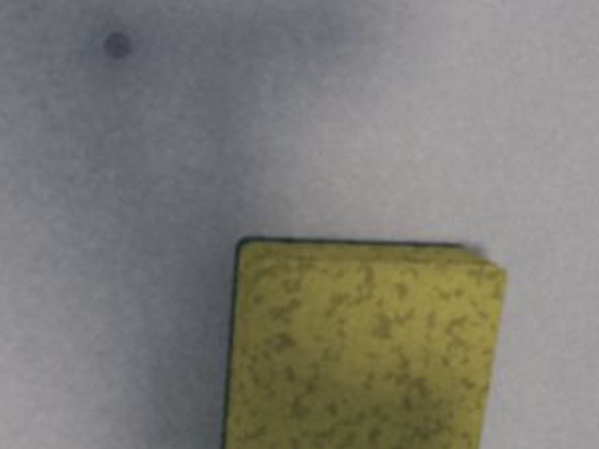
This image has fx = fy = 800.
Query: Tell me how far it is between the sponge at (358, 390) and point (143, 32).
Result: 11.2 centimeters
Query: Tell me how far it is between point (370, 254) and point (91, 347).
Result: 8.4 centimeters
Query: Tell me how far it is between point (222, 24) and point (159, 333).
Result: 8.8 centimeters
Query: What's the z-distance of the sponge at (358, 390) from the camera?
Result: 21.9 centimeters
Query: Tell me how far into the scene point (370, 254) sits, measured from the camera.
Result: 22.4 centimeters
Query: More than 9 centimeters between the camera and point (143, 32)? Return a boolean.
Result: True
